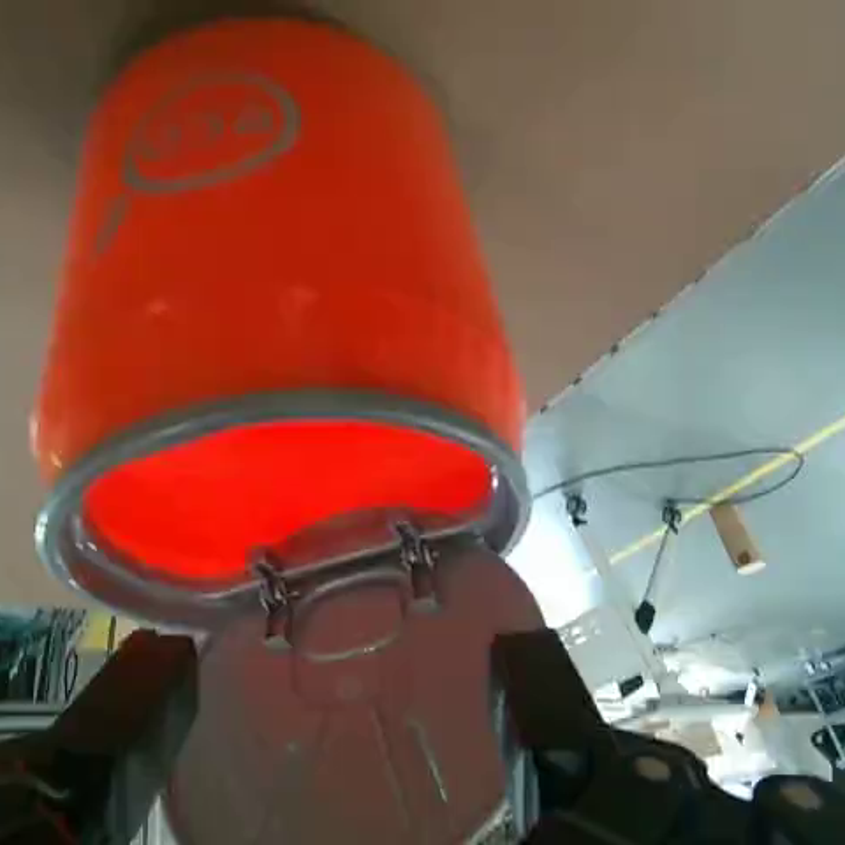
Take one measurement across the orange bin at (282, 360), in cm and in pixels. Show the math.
Real span: about 20.7 cm
Edge pixels: (160, 42), (298, 530)
Apparent span = sqrt((298 - 160)^2 + (530 - 42)^2) = 507 px
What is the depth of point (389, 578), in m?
0.271
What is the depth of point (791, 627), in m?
3.990
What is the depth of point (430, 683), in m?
0.232
